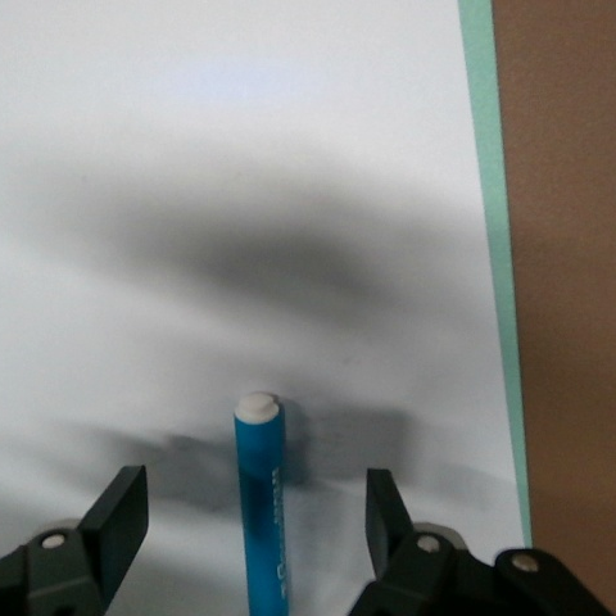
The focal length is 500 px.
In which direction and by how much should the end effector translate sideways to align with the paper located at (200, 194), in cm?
1.9 centimeters to the left.
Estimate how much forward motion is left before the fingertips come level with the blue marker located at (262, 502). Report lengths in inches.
It's 0.3 inches.
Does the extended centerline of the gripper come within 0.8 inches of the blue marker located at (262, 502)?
yep
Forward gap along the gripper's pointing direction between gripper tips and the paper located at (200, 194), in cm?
0.9 centimeters in the pointing direction.
